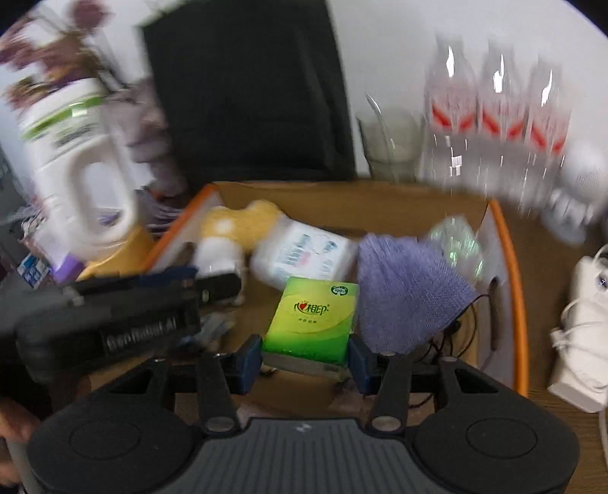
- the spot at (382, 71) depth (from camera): 28.5 cm
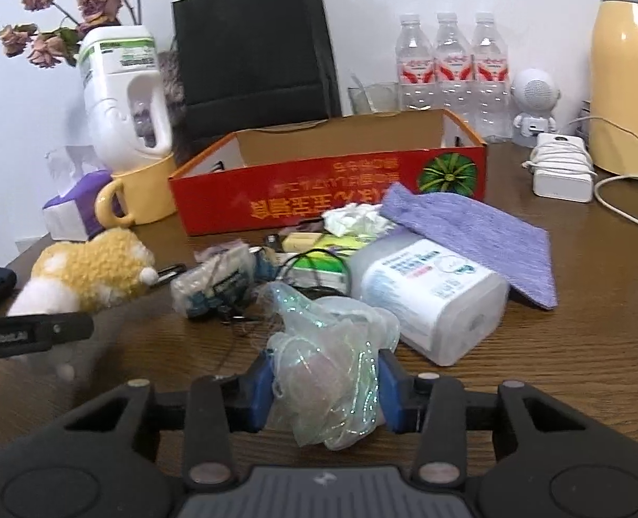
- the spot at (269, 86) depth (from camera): 57.2 cm
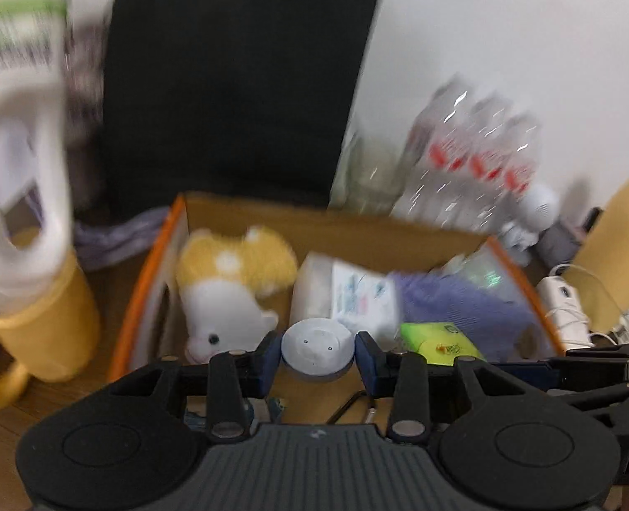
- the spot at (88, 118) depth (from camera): 25.2 cm
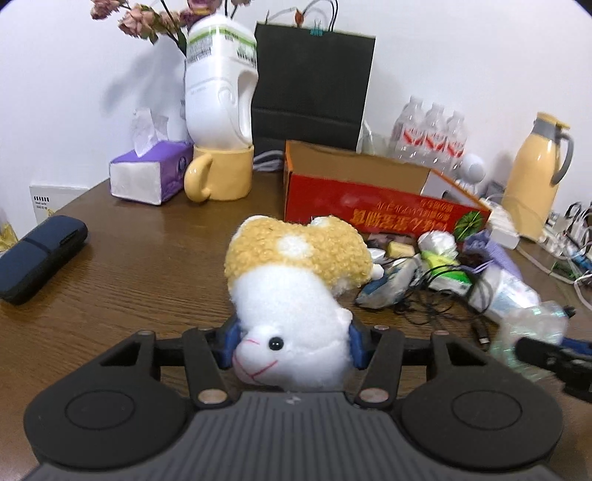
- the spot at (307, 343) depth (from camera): 11.8 cm
